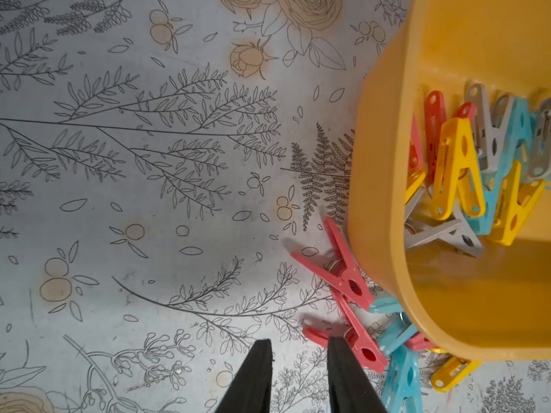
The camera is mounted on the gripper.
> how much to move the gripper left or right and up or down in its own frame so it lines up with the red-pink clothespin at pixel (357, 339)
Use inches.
1.5 to the right, 1.6 down
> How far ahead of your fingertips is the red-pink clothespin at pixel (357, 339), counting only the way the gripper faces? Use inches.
1.3
